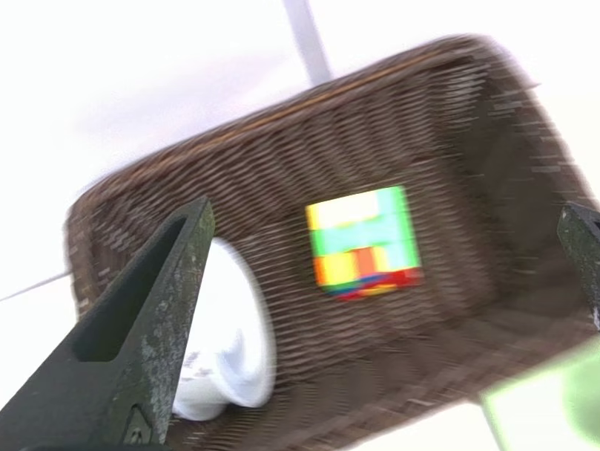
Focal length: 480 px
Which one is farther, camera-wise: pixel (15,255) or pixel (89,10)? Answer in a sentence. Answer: Between pixel (15,255) and pixel (89,10), the one lying at greater depth is pixel (15,255).
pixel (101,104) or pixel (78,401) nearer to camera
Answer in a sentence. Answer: Of pixel (101,104) and pixel (78,401), the one in front from the camera's view is pixel (78,401).
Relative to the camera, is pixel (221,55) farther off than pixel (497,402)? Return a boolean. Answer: False
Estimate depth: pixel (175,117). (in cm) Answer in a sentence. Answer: From where the picture was taken, pixel (175,117) is about 29.3 centimetres away.
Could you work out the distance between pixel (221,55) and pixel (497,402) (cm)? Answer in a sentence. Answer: The 3D distance between pixel (221,55) and pixel (497,402) comes to 27.9 centimetres.
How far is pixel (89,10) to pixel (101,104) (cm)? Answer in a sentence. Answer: Taking depth into account, pixel (89,10) and pixel (101,104) are 6.0 centimetres apart.
